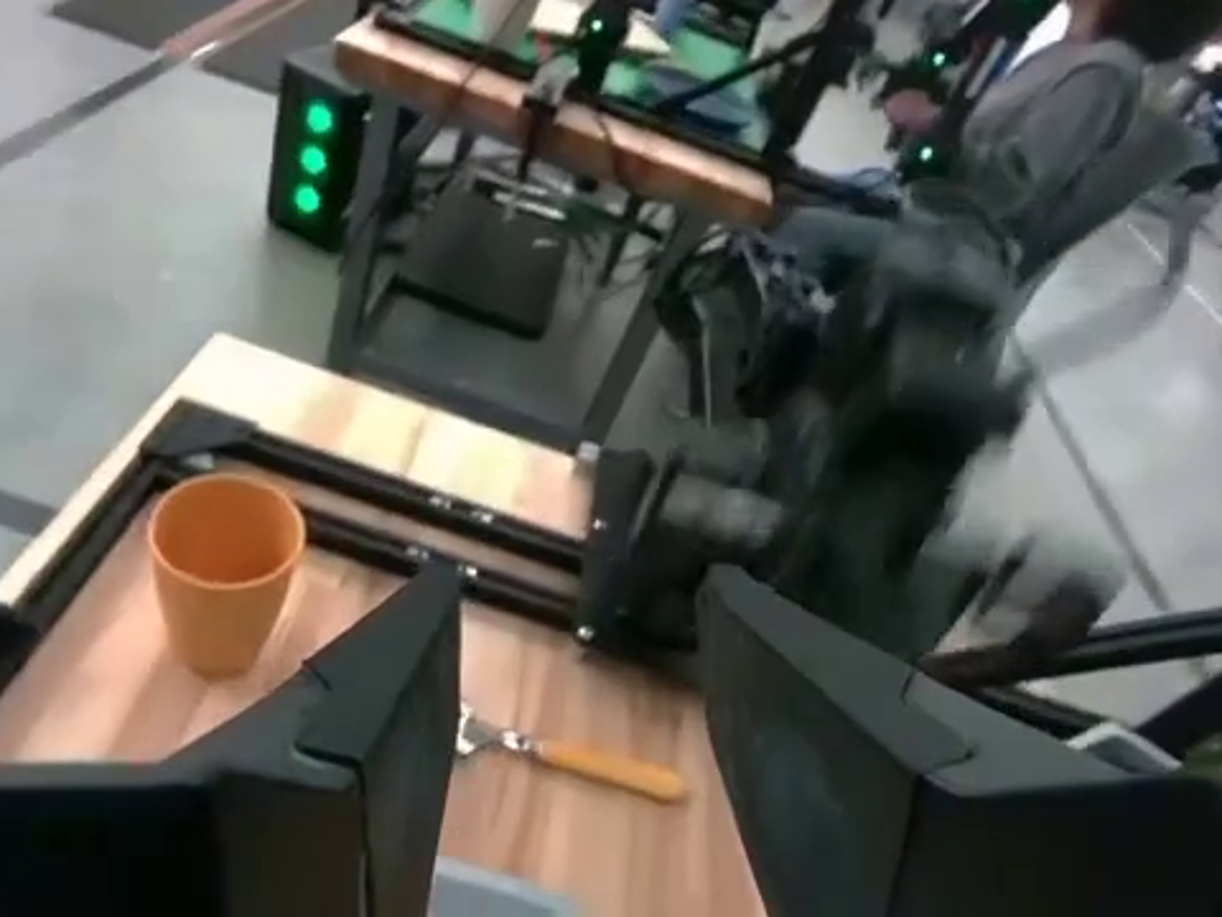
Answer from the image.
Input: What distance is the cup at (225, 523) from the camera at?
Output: 47.2 cm
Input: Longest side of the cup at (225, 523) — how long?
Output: 11.7 cm
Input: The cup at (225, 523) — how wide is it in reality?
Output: 6.6 cm
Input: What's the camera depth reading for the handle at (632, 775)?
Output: 51.5 cm
